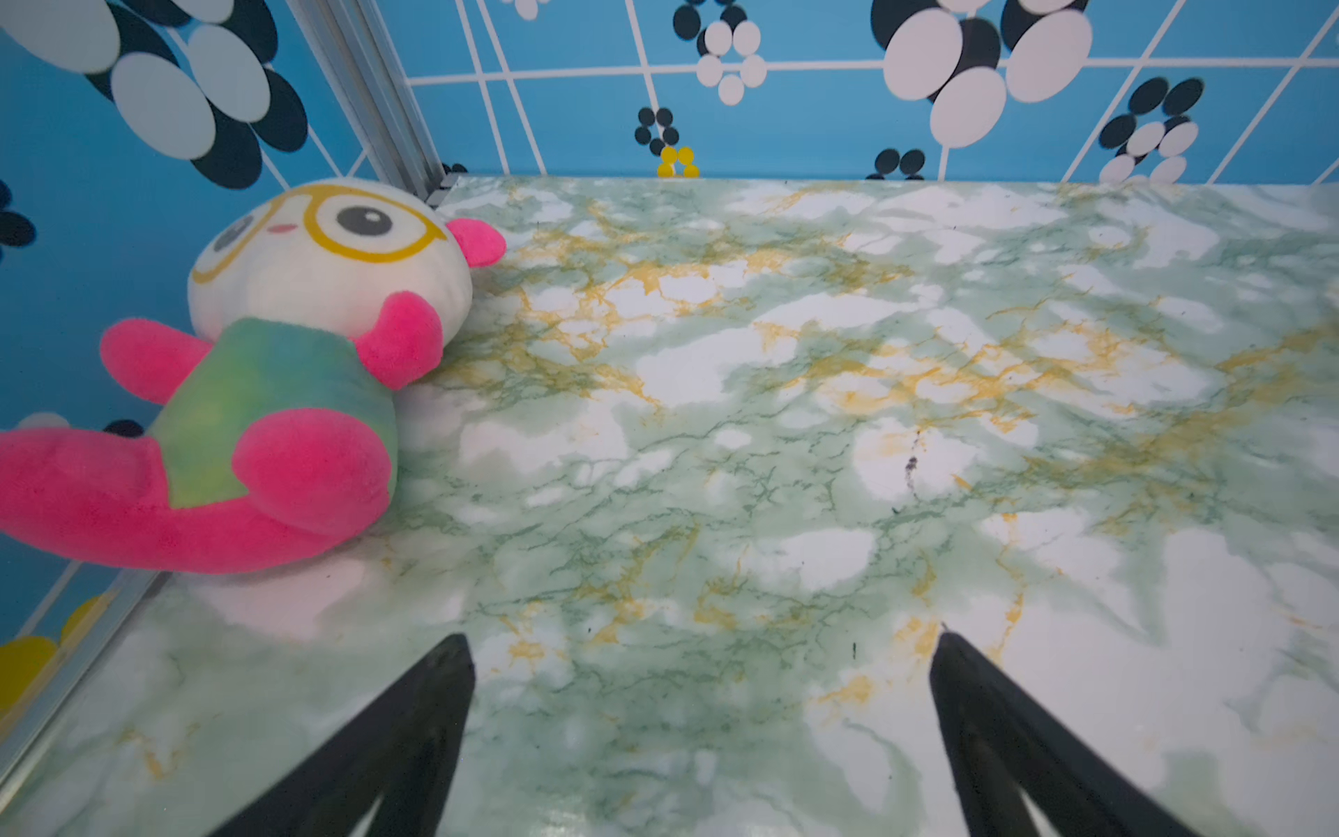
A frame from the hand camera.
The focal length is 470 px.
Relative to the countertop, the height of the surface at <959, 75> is two inches.
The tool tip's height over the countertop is three inches.
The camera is eight inches above the countertop.
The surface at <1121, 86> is two inches above the countertop.
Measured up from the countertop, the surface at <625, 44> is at three inches.
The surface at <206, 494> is two inches above the countertop.
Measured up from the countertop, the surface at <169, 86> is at four inches.
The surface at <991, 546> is zero inches above the countertop.
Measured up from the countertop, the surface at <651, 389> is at zero inches.
